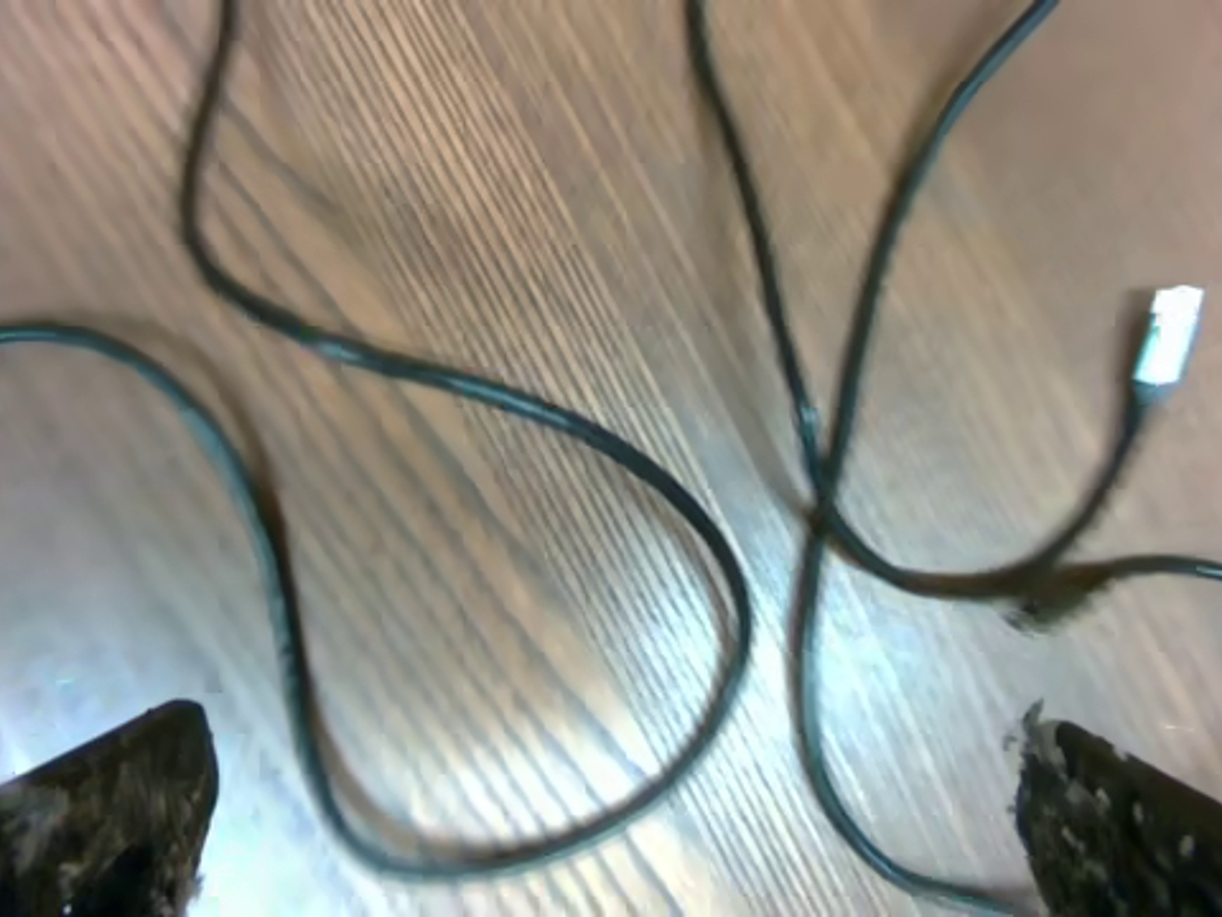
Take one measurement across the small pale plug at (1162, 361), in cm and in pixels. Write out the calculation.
Actual size: about 3.5 cm
Edges: (1151, 405), (1182, 287)
Apparent size = sqrt((1182 - 1151)^2 + (405 - 287)^2) = 122 px
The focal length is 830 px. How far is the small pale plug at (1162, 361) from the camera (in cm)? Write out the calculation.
Distance from the camera = focal length * actual size / apparent size = 830 * 3.5 / 122 = 23.8 cm
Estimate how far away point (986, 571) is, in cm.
23.6
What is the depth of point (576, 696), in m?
0.215
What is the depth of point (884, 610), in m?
0.230
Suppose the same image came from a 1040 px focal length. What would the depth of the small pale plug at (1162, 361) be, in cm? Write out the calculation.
Distance from the camera = focal length * actual size / apparent size = 1040 * 3.5 / 122 = 29.8 cm
